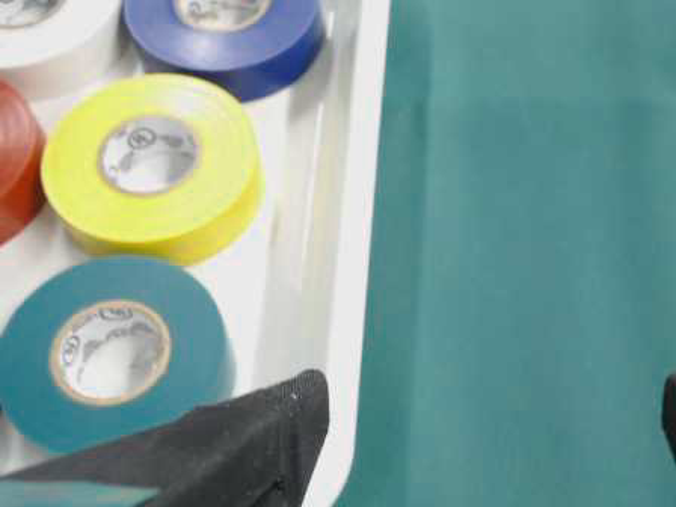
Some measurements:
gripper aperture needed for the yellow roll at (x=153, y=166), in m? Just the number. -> 0.076
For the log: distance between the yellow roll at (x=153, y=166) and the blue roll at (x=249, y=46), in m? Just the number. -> 0.059
